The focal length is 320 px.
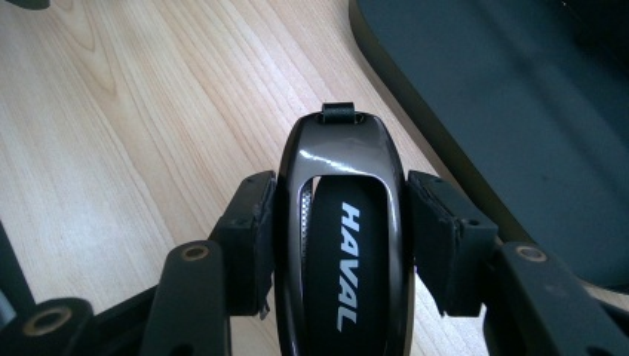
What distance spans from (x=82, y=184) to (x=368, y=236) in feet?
0.689

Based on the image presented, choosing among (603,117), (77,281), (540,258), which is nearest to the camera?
(540,258)

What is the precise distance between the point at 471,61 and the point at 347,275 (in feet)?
0.690

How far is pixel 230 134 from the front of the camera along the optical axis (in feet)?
0.720

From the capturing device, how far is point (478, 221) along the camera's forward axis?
0.070m

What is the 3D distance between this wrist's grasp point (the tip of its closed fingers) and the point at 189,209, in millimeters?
133

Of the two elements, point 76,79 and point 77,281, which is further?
point 76,79

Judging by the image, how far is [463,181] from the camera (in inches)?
8.17

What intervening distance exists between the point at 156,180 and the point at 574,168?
0.280 m

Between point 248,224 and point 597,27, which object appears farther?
point 597,27

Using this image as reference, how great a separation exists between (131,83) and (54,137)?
0.062 metres

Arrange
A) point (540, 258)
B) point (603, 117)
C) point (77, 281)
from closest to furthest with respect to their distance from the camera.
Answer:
1. point (540, 258)
2. point (77, 281)
3. point (603, 117)

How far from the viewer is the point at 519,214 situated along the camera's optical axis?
0.210 meters

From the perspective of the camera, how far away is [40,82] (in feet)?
0.743

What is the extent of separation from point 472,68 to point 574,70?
7.4 cm

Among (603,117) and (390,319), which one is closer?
(390,319)

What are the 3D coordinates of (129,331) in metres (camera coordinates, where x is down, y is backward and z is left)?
(0.029, -0.061, 0.035)

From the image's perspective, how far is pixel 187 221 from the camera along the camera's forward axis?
0.208 metres

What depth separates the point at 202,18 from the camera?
0.777 ft

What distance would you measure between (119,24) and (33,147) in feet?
0.346

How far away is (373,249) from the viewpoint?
86mm

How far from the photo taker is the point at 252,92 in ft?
0.740

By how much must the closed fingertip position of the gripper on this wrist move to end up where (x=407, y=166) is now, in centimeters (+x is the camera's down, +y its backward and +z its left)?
(-1.4, -10.4, -5.4)

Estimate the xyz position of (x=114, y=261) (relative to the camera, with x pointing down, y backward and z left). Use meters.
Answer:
(0.053, -0.202, 0.126)

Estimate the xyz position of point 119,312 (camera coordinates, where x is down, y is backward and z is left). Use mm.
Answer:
(25, -60, 37)

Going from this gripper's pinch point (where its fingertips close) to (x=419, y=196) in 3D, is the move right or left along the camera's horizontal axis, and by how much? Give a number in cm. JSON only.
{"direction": "right", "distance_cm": 1.9}

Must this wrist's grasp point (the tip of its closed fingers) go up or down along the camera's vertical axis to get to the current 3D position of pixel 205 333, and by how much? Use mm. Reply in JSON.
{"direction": "down", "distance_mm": 17}
